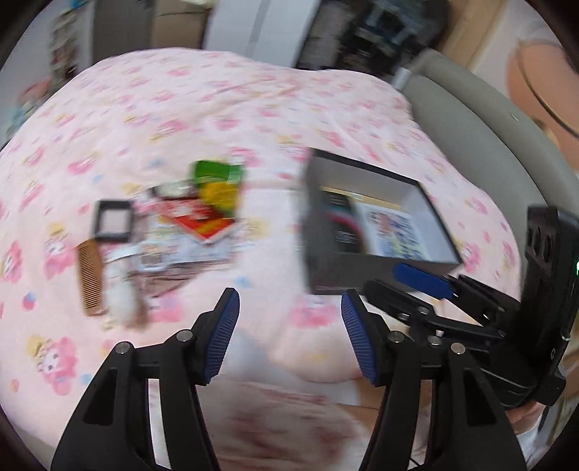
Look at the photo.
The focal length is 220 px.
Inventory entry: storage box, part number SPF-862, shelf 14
Prompt: depth of the point @ (203, 223)
Round it. Don't use digits.
Response: Thirteen inches

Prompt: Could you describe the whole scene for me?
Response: A black gripper reaches over a pale cloth printed with pink and purple flowers. A pile of small flat items in several colours lies on the left, and an open dark box with a few things inside stands on the right. Grey cushioned shapes rise along the right edge.

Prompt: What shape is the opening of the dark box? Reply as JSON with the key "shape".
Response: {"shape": "rectangular"}

Prompt: From the dark open box @ (380, 268), how far is the point @ (203, 223)? Round it. Don't use digits.
Response: Eleven inches

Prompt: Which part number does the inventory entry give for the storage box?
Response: SPF-862

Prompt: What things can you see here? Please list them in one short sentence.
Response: There is a dark open box, a scatter of small colourful flat items, a flower-patterned cloth and a black gripper.

